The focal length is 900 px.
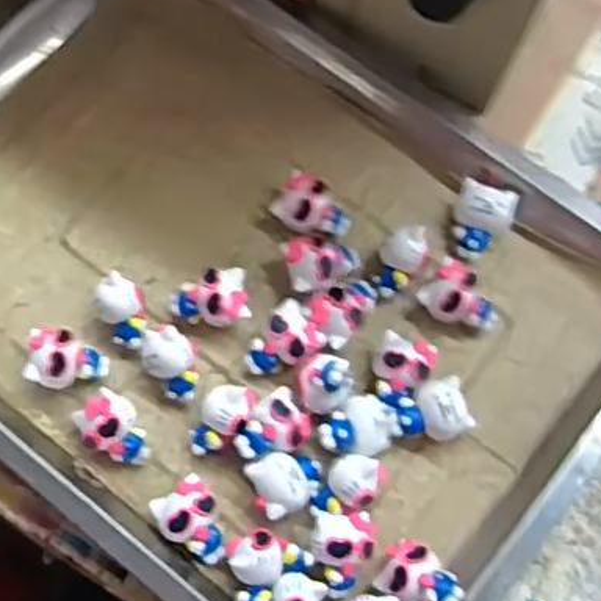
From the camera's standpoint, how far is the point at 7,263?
420mm

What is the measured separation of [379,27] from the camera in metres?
0.463

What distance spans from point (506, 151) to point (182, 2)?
18.1 centimetres

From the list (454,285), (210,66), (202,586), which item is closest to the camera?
(202,586)

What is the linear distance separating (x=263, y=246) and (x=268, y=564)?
0.504 feet

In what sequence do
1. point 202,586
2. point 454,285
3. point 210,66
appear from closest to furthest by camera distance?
point 202,586 → point 454,285 → point 210,66

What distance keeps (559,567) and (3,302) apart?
0.910 feet

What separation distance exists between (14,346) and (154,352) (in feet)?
0.227

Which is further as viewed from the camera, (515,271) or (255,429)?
(515,271)

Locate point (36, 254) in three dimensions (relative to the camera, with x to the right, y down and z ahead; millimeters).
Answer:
(-126, -22, 424)

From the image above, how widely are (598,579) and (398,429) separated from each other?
10.8 cm

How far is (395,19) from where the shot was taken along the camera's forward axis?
45.5cm

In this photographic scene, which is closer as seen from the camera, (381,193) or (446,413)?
(446,413)

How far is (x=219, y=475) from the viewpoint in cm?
39.0

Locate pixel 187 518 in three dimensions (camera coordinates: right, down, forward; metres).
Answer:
(-0.047, 0.090, 0.363)

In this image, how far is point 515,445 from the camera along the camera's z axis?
409 millimetres

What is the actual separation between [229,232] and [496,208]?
12.6cm

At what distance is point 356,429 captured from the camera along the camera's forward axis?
1.278 ft

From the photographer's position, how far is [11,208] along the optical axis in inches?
16.95

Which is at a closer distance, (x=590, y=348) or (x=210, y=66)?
(x=590, y=348)

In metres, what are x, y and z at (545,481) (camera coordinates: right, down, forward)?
(0.106, 0.079, 0.395)

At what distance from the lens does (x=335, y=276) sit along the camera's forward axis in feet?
1.378

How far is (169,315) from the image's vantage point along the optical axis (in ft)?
1.350
